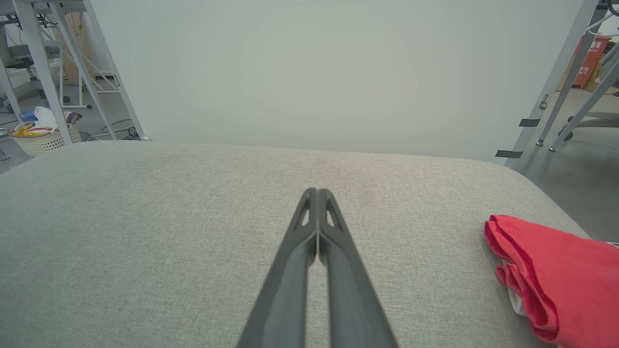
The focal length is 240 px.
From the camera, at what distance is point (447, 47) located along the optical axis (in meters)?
0.525

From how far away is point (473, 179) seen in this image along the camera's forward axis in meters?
0.410

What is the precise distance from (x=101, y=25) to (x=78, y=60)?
0.806m

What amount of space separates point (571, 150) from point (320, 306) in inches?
83.63

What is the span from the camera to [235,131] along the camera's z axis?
2.476ft

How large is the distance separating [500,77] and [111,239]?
2.624 ft

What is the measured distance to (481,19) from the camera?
1.586ft

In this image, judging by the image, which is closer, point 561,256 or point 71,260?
point 561,256

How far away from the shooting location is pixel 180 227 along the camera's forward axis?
12.00 inches

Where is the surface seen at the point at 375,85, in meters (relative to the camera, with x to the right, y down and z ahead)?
(0.168, -0.218, 0.600)

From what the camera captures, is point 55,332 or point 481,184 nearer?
point 55,332

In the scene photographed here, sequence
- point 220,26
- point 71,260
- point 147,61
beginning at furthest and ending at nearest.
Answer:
point 147,61 → point 220,26 → point 71,260

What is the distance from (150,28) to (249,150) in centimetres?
47.2

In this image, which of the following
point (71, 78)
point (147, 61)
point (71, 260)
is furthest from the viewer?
point (71, 78)

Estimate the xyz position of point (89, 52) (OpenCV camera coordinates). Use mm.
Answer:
(-2347, -1278, 2428)

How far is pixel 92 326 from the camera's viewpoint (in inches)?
8.42

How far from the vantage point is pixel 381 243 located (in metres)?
0.284

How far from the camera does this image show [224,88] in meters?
0.678

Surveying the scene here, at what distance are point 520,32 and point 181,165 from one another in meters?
0.743

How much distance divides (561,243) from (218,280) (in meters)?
0.377

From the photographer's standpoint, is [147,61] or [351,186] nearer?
[351,186]

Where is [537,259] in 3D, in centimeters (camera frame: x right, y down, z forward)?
(22.8, 8.8, 22.7)

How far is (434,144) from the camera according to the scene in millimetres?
663
